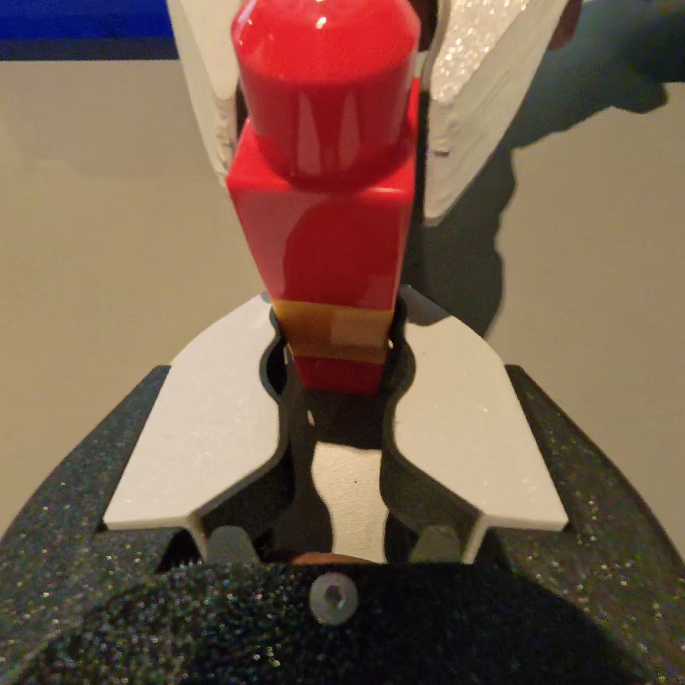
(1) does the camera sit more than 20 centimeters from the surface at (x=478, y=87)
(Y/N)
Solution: N
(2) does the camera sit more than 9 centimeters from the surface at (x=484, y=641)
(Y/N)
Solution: N
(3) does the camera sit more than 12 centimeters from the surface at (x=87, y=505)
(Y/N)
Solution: N
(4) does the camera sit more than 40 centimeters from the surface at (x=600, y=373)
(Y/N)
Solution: N
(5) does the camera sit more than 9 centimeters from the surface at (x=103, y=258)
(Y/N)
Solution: Y
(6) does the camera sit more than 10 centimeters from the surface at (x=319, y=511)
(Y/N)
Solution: Y
